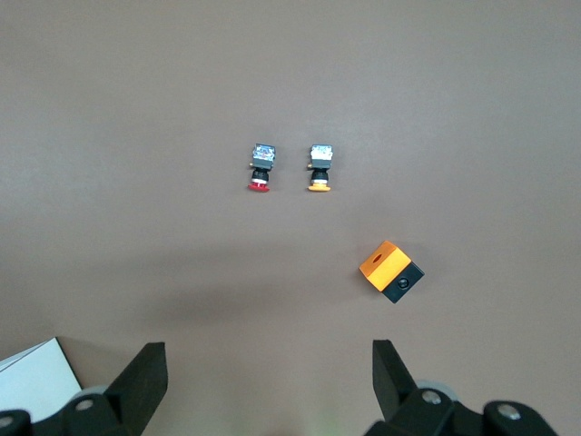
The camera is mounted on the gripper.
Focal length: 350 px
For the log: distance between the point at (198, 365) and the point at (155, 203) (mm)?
316 mm
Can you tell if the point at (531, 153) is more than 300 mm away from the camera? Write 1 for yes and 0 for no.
1
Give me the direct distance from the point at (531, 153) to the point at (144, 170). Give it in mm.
691 mm
